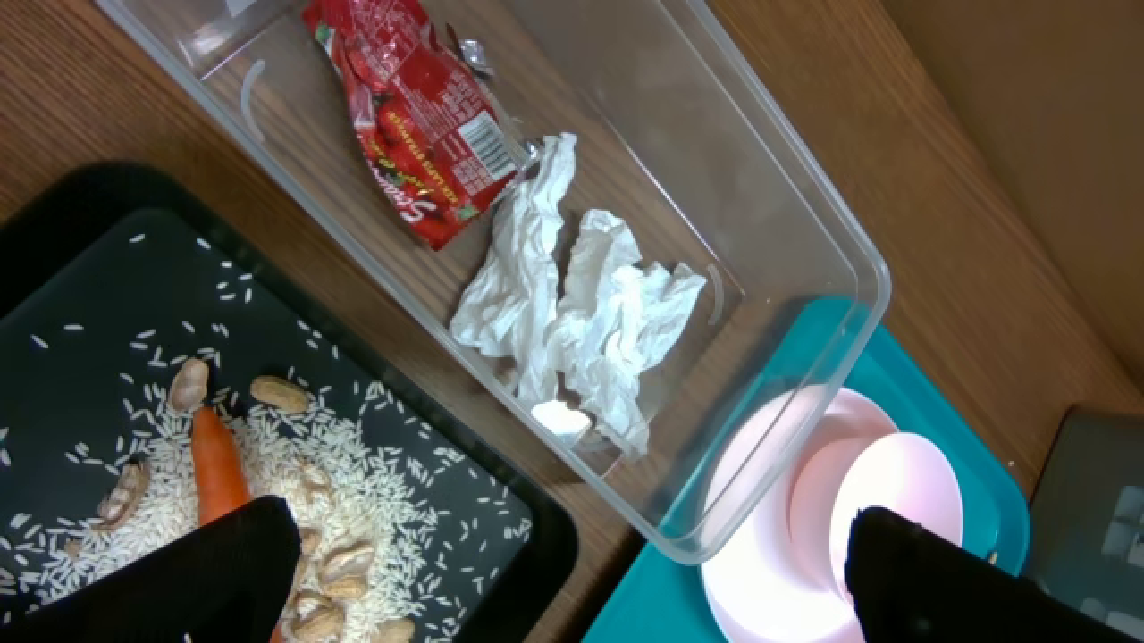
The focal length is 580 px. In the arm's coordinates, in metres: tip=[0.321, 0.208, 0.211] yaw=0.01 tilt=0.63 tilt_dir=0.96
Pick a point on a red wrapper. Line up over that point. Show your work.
Red wrapper: pixel (415, 125)
Going straight down, the gripper lands at: (402, 405)
Gap right in the picture ~ -0.001 m
Gap up in the picture ~ 0.137 m
Picture right, in the arm's axes = (cos(yaw), sin(yaw)) = (cos(0.01), sin(0.01)) = (1.000, 0.010)
Picture up, in the arm's axes = (-sin(yaw), cos(yaw)) = (-0.010, 1.000)
Move = gap right * picture right + gap up * picture up = -0.001 * (1.000, 0.010) + 0.137 * (-0.010, 1.000) = (-0.002, 0.137) m
Goal = tip + move = (0.321, 0.208) + (-0.002, 0.137) = (0.319, 0.345) m
Length of the move = sqrt((-0.002)**2 + 0.137**2) = 0.137 m
Lined up before the move (within 0.02 m)? 0.137 >= 0.02, so no
